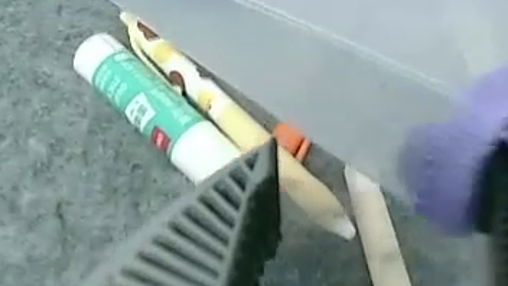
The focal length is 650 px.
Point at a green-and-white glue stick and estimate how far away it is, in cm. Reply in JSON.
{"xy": [196, 148], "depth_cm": 23.1}
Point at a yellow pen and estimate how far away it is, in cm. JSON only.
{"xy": [306, 189], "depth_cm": 22.7}
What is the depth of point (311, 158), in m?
0.254
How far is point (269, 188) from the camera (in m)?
0.117
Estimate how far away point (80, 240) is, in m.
0.223
